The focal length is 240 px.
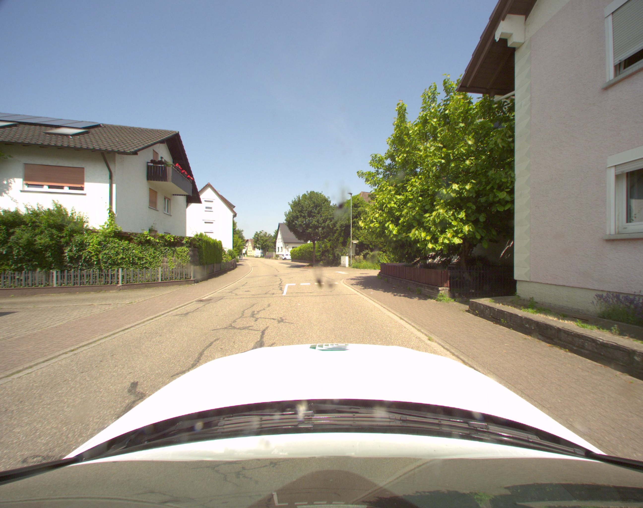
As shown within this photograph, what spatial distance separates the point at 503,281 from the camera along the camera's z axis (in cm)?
779

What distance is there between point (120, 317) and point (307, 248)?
30.9m

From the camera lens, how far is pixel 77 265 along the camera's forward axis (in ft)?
32.7

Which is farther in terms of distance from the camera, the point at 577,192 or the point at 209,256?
the point at 209,256

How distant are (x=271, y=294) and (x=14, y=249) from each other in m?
10.1

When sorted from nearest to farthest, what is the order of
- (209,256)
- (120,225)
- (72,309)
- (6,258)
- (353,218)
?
1. (72,309)
2. (6,258)
3. (120,225)
4. (209,256)
5. (353,218)

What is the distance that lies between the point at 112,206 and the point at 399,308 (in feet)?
48.9

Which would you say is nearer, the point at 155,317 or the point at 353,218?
the point at 155,317

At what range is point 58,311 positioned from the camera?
668cm

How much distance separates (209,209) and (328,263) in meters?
15.8

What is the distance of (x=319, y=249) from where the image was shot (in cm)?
3416

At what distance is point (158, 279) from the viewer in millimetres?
11545

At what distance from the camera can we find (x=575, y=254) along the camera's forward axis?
15.5 feet

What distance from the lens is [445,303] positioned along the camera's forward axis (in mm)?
6739

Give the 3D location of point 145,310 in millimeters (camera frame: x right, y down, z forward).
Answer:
(-5048, 1606, 6729)

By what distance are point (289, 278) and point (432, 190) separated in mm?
10284

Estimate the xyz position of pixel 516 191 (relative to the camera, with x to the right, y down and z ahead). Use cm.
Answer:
(473, -150, 598)

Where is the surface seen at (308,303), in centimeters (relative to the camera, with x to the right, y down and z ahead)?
(-54, 157, 756)

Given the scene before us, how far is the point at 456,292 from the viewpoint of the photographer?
8346 mm

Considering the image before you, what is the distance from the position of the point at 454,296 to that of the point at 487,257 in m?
6.53

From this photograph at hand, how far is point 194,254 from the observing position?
43.9 ft

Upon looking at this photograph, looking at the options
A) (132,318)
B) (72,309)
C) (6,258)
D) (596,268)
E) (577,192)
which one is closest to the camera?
(596,268)

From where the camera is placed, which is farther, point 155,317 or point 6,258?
point 6,258
